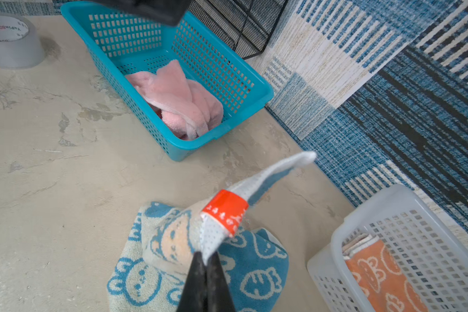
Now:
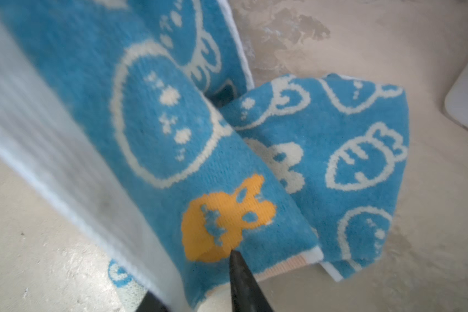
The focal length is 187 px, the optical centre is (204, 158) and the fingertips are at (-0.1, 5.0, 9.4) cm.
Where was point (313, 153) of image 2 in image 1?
[239, 268]
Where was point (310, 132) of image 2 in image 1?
[241, 257]
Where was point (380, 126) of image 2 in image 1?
[273, 269]
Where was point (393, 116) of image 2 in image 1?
[280, 267]
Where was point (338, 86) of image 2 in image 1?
[260, 243]
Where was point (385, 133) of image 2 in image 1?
[274, 274]
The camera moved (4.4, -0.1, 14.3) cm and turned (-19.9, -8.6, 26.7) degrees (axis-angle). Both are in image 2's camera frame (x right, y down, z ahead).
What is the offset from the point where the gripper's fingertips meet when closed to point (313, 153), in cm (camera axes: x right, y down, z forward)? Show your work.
In image 1: (239, 268)
Lens distortion: small, but non-square pixels can throw off triangulation
Depth by eye ~ 13.5 cm
Right of the camera = (x - centre x) * depth / focal length = (313 - 204) * 13.5 / 187 = 7.9 cm
Down from the camera = (y - centre y) * depth / focal length = (153 - 158) * 13.5 / 187 = -0.4 cm
Offset = (right, down, depth) - fingertips = (7.9, -0.4, 13.5) - (-0.1, 5.0, 9.4) = (8.0, -5.4, 4.1) cm
If I closed now, would that point be between the fingertips? no
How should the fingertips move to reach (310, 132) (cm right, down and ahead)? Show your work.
In image 1: (241, 257)
Lens distortion: small, but non-square pixels can throw off triangulation
Depth by eye ~ 13.2 cm
Right of the camera = (x - centre x) * depth / focal length = (310 - 204) * 13.2 / 187 = 7.5 cm
Down from the camera = (y - centre y) * depth / focal length = (132 - 158) * 13.2 / 187 = -1.8 cm
Offset = (right, down, depth) - fingertips = (7.5, -1.8, 13.2) - (-0.1, 5.0, 9.4) = (7.6, -6.8, 3.8) cm
If I closed now, would that point be between the fingertips? no
